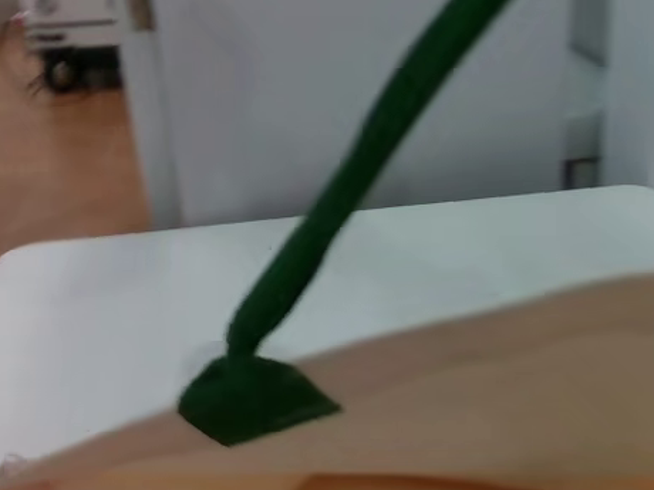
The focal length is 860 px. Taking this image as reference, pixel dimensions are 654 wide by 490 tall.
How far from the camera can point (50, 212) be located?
9.393 feet

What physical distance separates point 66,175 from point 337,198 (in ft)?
10.015

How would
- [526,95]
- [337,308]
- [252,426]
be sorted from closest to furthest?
[252,426] < [337,308] < [526,95]

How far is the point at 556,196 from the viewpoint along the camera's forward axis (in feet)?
2.752

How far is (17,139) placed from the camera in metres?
3.567

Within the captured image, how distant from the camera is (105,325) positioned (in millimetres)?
661

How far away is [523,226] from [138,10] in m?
0.401

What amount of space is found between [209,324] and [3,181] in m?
2.730

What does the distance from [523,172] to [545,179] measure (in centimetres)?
2.8

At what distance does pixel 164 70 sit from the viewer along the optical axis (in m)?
0.808

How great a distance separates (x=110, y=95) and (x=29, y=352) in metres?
3.650

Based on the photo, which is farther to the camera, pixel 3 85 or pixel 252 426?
pixel 3 85

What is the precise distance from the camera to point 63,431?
544 millimetres

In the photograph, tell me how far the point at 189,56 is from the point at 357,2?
0.164m

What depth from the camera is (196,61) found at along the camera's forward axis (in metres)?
0.806

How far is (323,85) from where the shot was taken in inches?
32.70

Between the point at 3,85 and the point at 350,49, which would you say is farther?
the point at 3,85

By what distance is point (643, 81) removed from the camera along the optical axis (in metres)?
0.857

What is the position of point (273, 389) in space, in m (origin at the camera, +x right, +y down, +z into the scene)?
(-0.016, 0.044, 0.261)

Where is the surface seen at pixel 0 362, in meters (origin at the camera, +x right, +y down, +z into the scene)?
(-0.227, 0.082, 0.622)

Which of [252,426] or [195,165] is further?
[195,165]

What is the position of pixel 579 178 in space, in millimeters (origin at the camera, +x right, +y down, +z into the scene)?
(295, -78, 995)

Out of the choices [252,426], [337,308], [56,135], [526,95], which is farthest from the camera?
[56,135]
